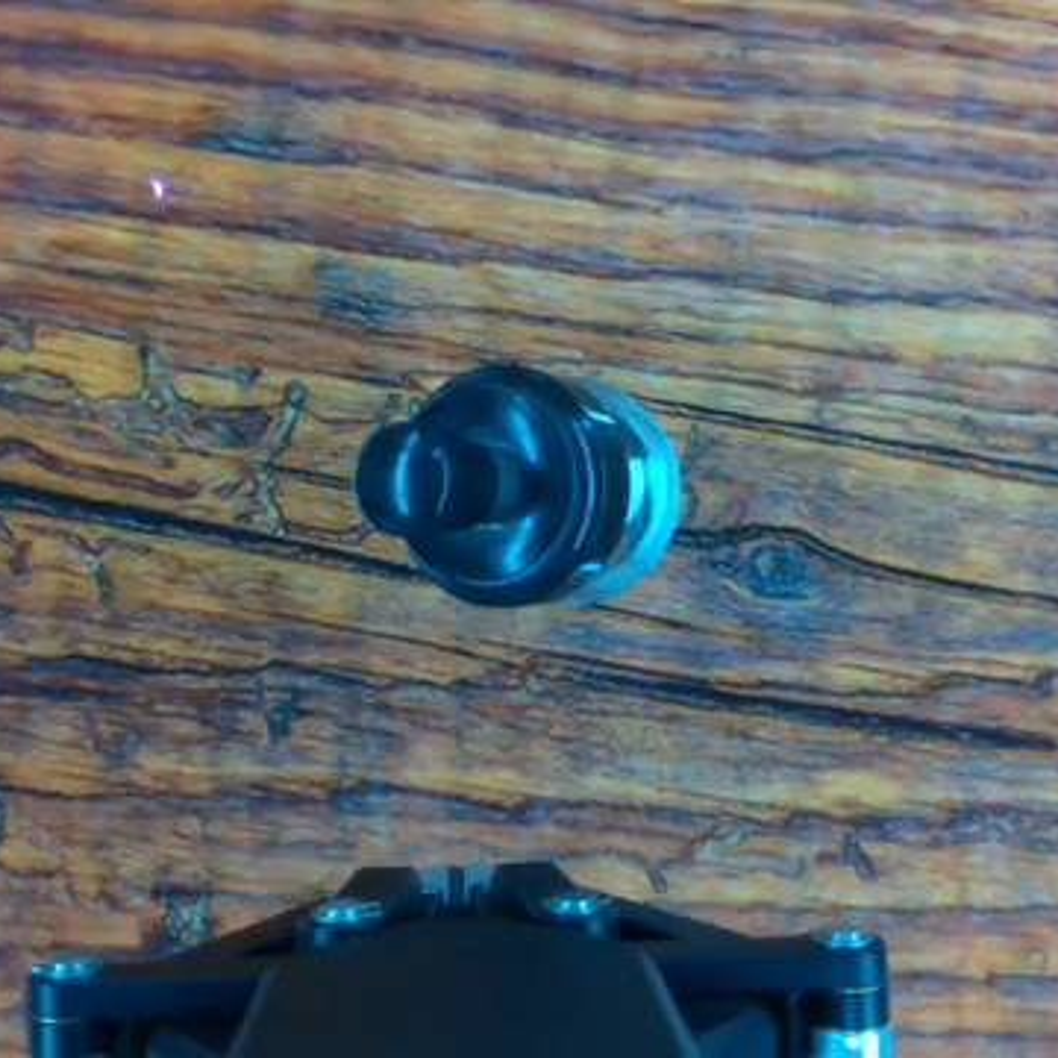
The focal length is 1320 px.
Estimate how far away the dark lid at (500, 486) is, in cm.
35.7
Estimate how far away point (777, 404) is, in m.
0.469
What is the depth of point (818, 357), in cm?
47.0
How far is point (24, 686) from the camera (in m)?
0.454
